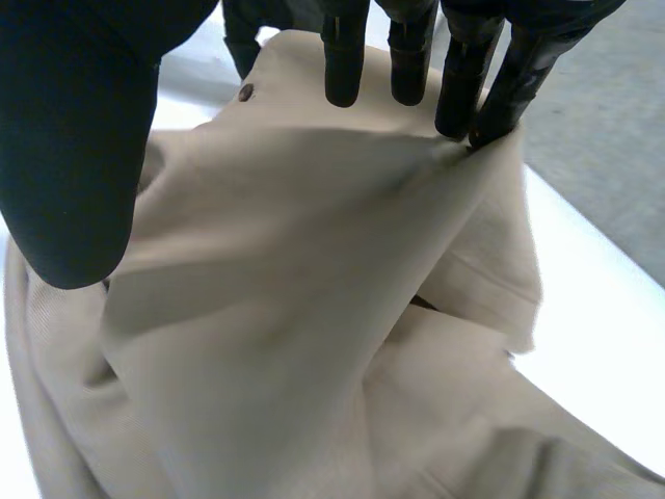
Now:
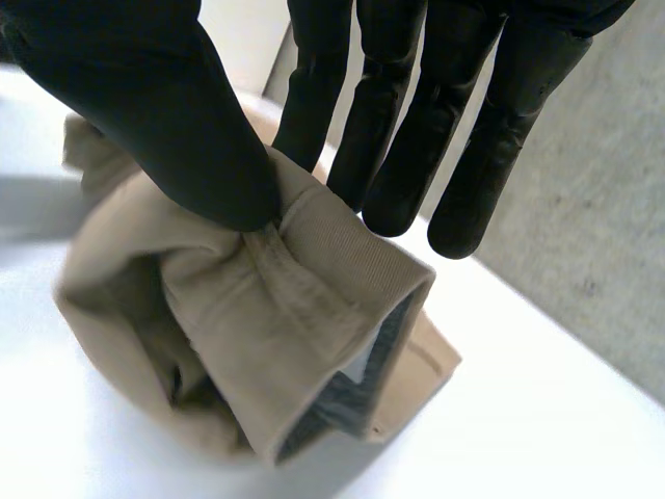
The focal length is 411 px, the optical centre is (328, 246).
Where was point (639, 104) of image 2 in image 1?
out of view
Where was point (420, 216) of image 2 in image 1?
[571, 206]
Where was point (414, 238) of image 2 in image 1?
[563, 228]
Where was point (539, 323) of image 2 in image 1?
out of view
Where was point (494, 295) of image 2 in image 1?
[650, 300]
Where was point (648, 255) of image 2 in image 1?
out of view
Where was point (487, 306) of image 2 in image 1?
[642, 310]
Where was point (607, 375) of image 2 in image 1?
out of view
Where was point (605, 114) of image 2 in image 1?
out of view
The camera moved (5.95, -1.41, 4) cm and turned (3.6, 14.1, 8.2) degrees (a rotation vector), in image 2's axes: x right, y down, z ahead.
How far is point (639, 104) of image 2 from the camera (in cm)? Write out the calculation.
Match in image 1: out of view, so can't triangulate
Depth ≈ 54.6 cm
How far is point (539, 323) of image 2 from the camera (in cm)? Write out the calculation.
Match in image 1: out of view, so can't triangulate
Depth ≈ 61.0 cm
